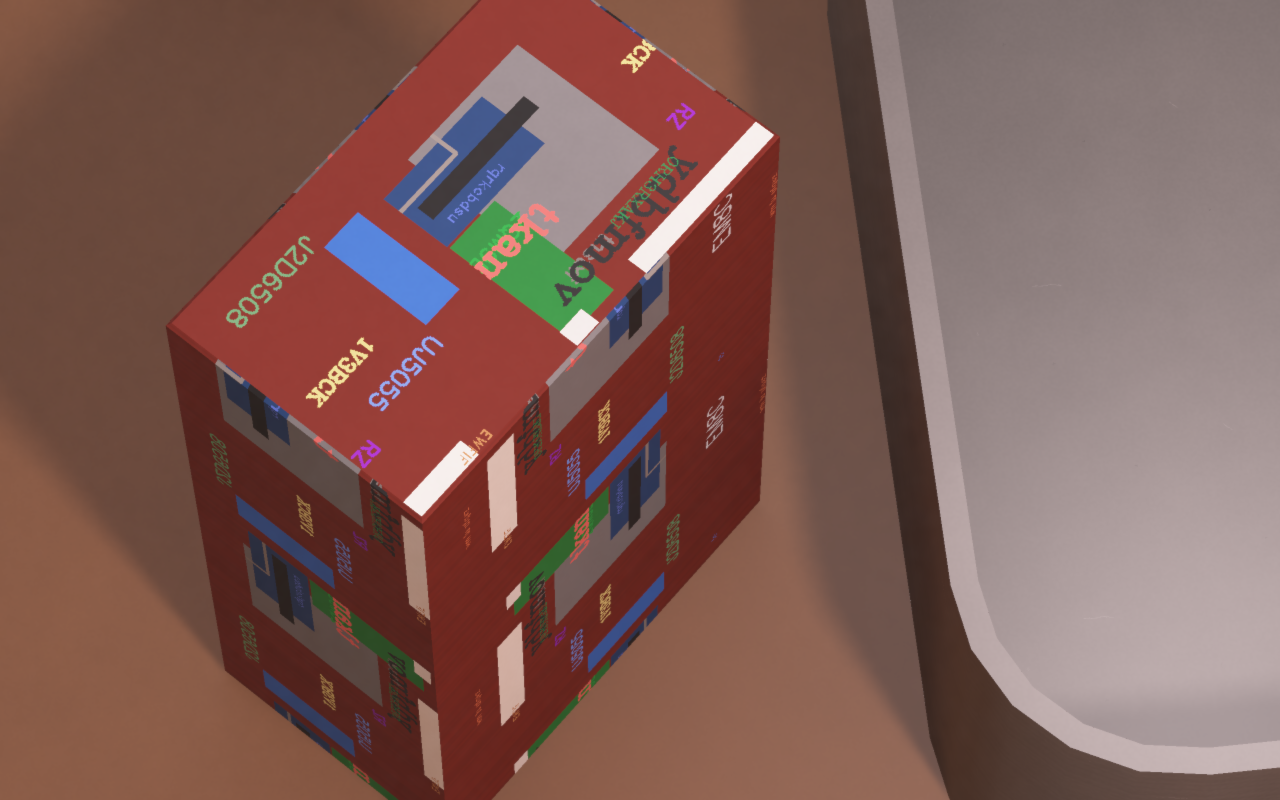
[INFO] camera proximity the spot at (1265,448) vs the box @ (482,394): the box @ (482,394)
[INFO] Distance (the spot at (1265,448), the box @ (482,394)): 0.230 meters
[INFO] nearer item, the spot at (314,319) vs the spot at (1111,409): the spot at (314,319)
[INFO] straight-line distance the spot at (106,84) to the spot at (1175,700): 0.259 meters
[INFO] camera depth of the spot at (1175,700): 1.114 meters
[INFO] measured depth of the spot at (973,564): 1.045 meters
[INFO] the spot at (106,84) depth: 1.175 meters
